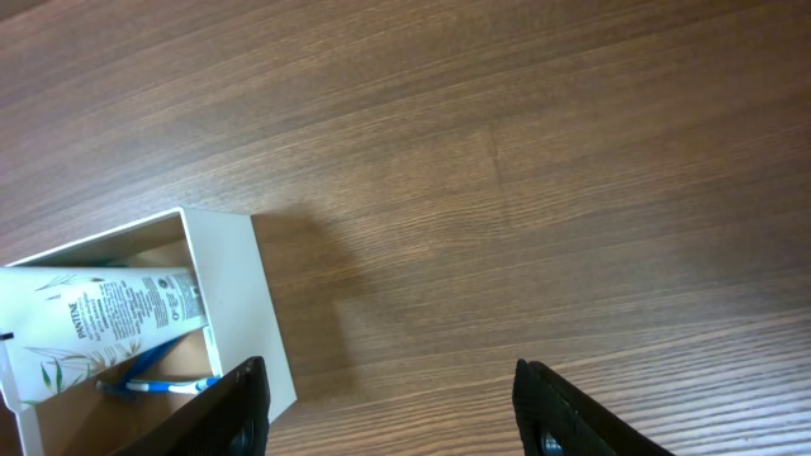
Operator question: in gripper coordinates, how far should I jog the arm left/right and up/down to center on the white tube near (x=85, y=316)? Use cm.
18.7 centimetres to the left, 7.7 centimetres down
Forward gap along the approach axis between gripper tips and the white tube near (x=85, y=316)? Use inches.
4.9 inches
